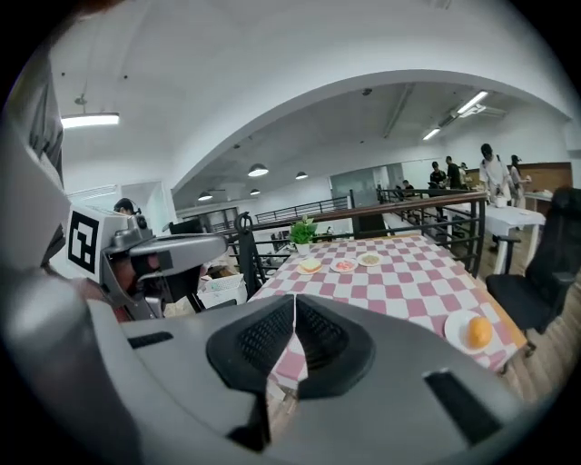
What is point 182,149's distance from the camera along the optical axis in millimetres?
1948

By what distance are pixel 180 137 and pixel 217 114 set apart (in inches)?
52.04

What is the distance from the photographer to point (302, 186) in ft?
20.735

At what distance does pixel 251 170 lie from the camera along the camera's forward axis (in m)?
3.291

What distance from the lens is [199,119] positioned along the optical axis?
61.73 inches

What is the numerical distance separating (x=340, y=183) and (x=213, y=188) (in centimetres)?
544.9

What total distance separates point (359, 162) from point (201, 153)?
5233 mm

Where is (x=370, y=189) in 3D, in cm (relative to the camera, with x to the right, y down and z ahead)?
(325.9, -171.4, 519.2)

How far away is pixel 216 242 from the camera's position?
145 mm

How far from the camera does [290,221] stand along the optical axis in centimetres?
148.0

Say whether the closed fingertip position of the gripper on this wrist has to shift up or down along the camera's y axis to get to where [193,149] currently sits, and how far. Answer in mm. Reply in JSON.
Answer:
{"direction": "up", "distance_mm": 1389}

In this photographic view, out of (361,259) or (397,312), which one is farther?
(361,259)

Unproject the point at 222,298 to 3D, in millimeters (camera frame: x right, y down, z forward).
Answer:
(-540, 523, 908)

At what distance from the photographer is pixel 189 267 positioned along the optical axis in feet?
0.403

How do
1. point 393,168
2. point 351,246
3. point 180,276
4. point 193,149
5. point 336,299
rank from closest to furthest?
point 180,276 → point 336,299 → point 351,246 → point 193,149 → point 393,168

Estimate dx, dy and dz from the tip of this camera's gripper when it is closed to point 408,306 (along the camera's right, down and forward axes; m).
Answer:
(0.396, 0.208, 0.239)

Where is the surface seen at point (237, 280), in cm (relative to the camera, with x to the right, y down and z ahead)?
(-50.6, 45.3, 113.6)

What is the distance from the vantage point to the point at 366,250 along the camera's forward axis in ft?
2.786

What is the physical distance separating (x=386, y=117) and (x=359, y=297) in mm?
5135

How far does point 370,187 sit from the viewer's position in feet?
16.962

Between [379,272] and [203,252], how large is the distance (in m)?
0.710

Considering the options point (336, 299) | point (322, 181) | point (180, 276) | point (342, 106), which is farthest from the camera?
point (322, 181)

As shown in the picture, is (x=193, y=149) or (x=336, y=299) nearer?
(x=336, y=299)

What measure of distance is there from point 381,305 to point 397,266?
289 mm

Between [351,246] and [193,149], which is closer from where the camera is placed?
[351,246]

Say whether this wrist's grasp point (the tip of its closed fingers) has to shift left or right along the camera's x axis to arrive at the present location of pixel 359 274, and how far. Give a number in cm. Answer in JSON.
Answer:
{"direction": "right", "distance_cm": 32.8}

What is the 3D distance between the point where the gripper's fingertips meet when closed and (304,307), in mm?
20
